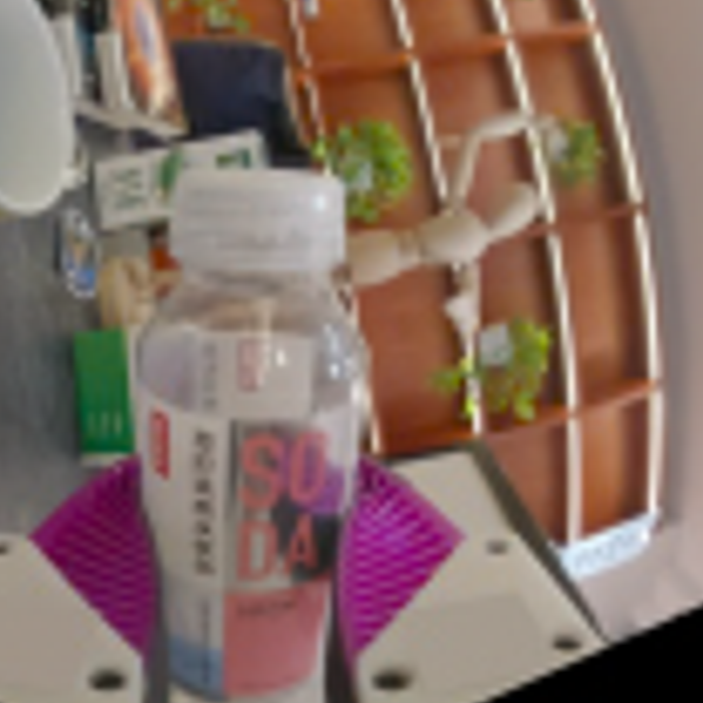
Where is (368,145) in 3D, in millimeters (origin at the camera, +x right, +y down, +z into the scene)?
(74, -733, 2041)

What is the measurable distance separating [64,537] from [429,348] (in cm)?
229.8

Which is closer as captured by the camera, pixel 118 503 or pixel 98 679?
pixel 98 679

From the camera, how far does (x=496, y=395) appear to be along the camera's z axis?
2.290 metres

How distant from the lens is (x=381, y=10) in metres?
2.107

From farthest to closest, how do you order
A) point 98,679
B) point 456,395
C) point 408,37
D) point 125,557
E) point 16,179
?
point 456,395, point 408,37, point 16,179, point 125,557, point 98,679

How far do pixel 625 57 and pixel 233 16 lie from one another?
1.654 meters

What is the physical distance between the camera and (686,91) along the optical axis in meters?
1.793

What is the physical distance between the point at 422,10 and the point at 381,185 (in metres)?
0.776

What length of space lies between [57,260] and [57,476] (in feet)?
0.427

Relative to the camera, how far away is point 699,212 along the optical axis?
1.966 meters

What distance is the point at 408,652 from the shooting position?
0.080 metres

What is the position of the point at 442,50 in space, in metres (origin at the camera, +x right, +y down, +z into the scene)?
(0.391, -1.124, 2.051)

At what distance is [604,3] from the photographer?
6.518 feet

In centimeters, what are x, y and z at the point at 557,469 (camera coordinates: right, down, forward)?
(93.7, 56.8, 252.5)

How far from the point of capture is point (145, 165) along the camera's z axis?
38.1 cm

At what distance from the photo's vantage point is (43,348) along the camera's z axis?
29.6cm

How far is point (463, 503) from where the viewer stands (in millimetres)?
1113

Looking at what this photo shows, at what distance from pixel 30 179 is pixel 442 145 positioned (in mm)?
2220

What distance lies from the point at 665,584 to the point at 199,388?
315.6 centimetres

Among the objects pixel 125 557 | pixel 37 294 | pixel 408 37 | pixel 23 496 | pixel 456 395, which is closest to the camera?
pixel 125 557

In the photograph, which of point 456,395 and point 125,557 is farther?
point 456,395
